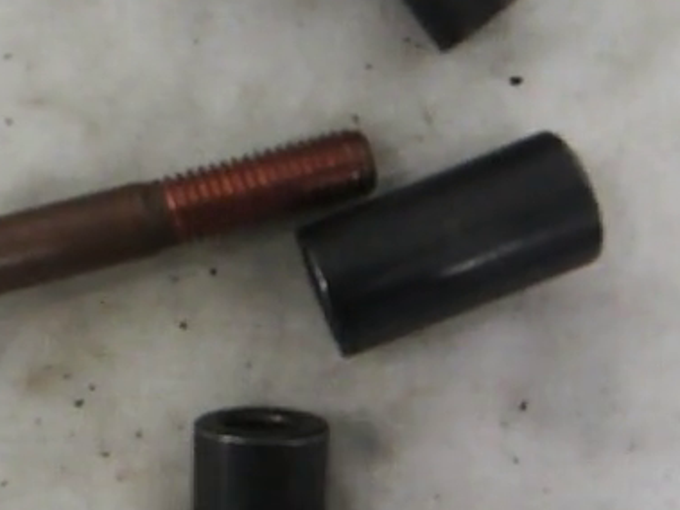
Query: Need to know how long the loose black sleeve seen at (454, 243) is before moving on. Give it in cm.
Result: 3.4 cm.
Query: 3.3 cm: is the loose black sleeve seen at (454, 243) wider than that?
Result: No.
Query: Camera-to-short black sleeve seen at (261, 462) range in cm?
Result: 10.4 cm.
